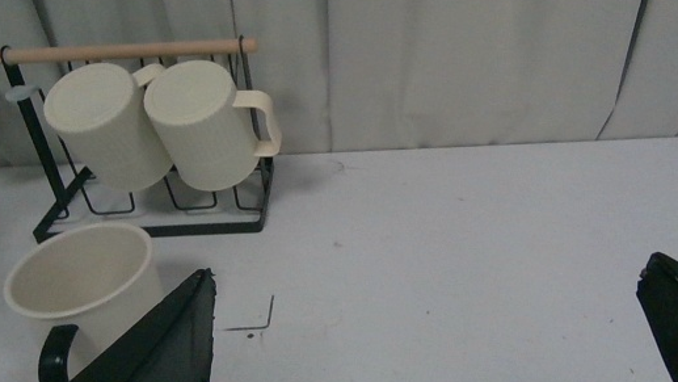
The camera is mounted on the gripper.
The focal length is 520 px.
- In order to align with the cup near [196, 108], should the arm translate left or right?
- Left.
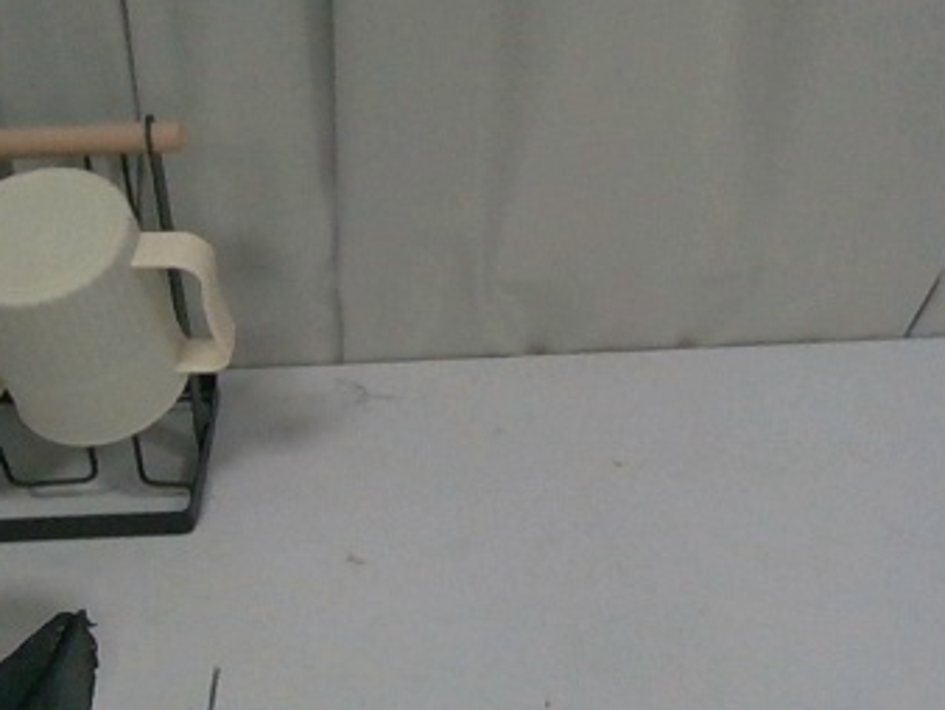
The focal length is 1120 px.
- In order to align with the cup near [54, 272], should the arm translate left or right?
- Left.
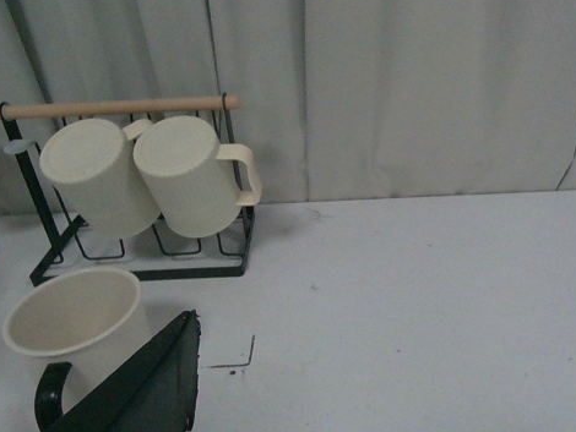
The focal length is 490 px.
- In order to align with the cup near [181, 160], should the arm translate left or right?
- Left.
